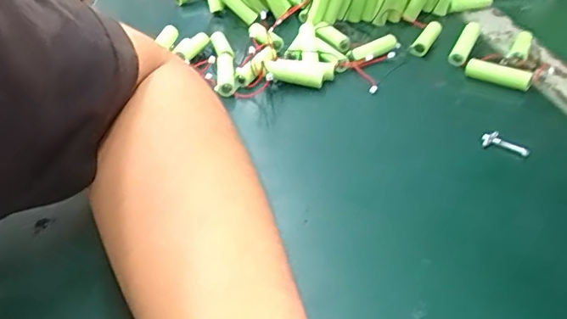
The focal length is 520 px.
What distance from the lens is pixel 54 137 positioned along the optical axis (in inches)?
8.92

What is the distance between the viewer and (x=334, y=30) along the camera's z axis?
47.9 cm

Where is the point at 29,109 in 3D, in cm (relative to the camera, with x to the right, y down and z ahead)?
(-10.7, -2.1, 21.7)

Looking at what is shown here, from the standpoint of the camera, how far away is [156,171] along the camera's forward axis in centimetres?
24.1

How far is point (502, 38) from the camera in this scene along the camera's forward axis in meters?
0.511

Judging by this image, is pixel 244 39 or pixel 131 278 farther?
pixel 244 39

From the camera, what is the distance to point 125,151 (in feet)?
0.830

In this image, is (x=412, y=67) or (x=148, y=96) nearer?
(x=148, y=96)

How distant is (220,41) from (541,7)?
17.33 inches

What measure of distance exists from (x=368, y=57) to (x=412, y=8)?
16.3cm

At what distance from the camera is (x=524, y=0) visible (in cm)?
66.3

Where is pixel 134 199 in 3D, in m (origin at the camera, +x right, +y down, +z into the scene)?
(-0.068, 0.018, 0.234)

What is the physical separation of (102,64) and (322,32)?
0.871 ft

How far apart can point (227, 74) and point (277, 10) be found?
0.133m

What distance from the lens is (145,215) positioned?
227mm

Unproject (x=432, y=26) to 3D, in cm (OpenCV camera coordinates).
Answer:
(14.7, -13.1, 50.8)

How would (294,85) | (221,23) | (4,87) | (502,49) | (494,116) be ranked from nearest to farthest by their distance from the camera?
(4,87) < (494,116) < (294,85) < (502,49) < (221,23)

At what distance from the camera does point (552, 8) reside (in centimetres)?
65.7

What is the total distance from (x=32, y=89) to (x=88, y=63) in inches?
1.20

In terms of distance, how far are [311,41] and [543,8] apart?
367mm

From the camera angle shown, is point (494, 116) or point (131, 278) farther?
point (494, 116)

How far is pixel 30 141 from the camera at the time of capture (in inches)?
8.69

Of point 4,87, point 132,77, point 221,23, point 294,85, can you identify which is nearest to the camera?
point 4,87
